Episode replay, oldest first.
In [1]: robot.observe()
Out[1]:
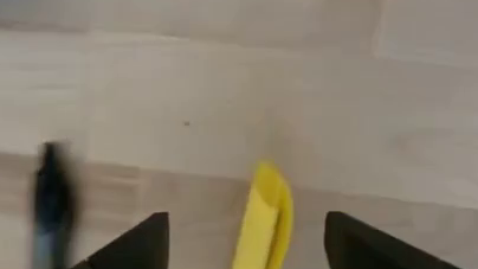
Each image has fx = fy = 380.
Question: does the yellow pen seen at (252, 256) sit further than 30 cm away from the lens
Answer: nope

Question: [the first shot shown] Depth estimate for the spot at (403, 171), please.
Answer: approx. 14.4 cm

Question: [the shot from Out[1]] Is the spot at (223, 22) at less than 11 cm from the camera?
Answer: nope

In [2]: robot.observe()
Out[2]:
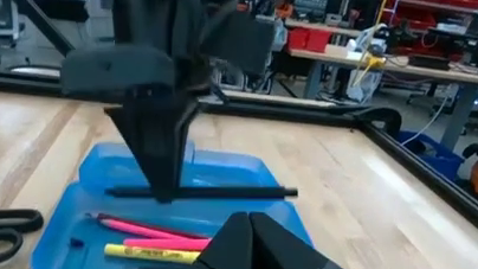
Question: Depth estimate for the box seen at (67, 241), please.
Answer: approx. 31.9 cm

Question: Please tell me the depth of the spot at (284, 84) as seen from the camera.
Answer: approx. 332.3 cm

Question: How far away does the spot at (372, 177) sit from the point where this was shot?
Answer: approx. 56.6 cm

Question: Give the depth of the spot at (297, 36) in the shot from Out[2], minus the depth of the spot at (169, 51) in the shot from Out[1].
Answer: 217.1 cm

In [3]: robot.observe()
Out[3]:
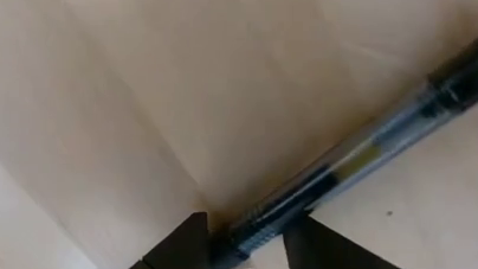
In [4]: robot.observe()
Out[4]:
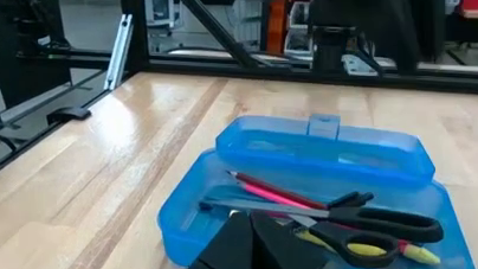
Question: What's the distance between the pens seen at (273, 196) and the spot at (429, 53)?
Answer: approx. 17.1 cm

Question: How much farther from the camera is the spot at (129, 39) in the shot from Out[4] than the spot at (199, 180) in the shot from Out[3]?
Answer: 59.9 cm

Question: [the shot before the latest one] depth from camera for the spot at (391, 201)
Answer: approx. 9.0 cm

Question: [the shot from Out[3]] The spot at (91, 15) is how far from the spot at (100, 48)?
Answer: approx. 0.7 cm

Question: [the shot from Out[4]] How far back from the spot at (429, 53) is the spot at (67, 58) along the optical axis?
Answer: approx. 51.0 cm

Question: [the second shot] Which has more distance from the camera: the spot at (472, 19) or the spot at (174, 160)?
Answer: the spot at (472, 19)

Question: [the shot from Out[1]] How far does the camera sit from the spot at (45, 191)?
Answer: approx. 14.4 cm

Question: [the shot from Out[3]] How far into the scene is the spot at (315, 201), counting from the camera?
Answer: approx. 8.9 cm

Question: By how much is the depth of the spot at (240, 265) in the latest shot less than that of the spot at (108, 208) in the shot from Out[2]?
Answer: 29.7 cm

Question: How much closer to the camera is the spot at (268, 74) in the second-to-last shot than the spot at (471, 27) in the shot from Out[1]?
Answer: 5.2 cm

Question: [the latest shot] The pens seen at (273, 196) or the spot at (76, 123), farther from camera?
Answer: the spot at (76, 123)

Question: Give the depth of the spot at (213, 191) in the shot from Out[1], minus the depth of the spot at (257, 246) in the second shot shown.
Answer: 6.2 cm

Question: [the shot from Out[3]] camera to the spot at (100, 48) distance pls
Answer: approx. 8.4 cm

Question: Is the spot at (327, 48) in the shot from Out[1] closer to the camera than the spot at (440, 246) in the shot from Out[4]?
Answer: yep

